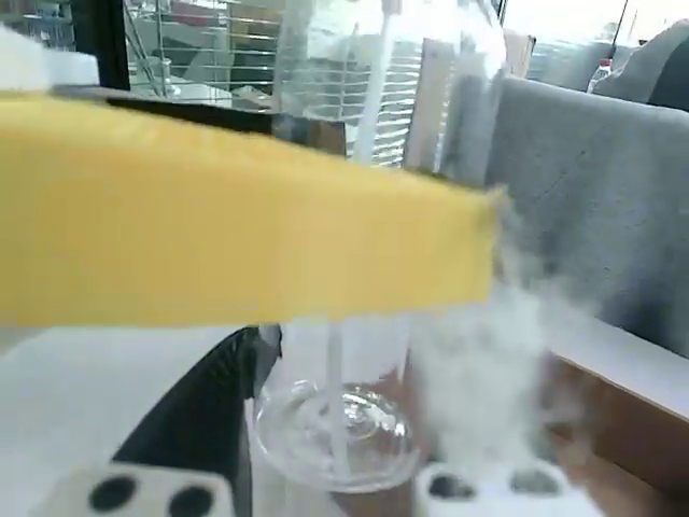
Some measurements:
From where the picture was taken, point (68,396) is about 12.4 in away.
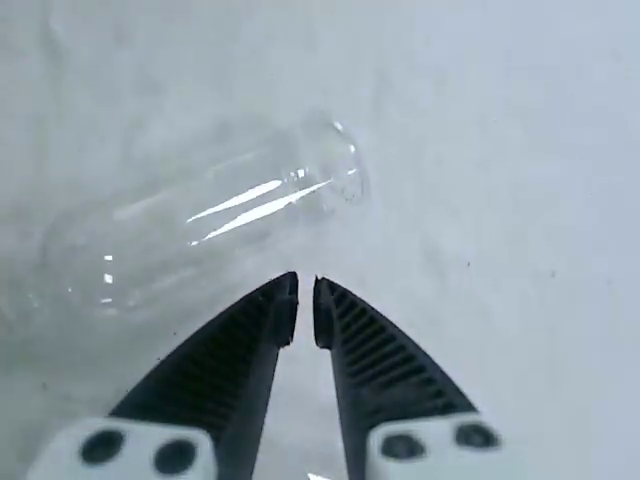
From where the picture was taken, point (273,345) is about 4.5 in away.
